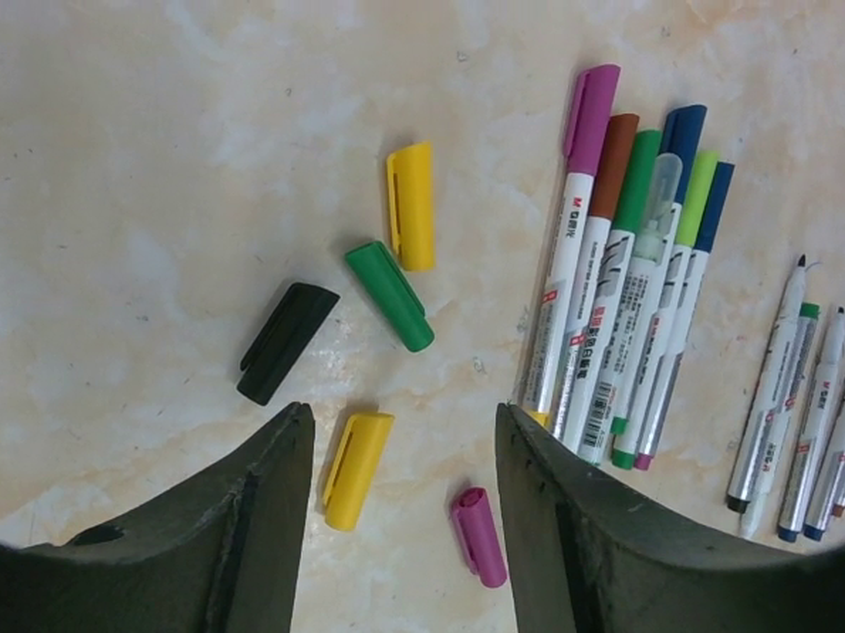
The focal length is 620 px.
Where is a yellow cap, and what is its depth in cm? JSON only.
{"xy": [365, 432], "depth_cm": 20.6}
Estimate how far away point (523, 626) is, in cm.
11.4
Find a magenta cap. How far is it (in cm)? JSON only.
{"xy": [470, 507], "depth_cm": 23.0}
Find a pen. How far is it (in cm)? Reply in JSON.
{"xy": [780, 351], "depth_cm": 31.5}
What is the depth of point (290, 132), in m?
0.188
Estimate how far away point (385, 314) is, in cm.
20.8
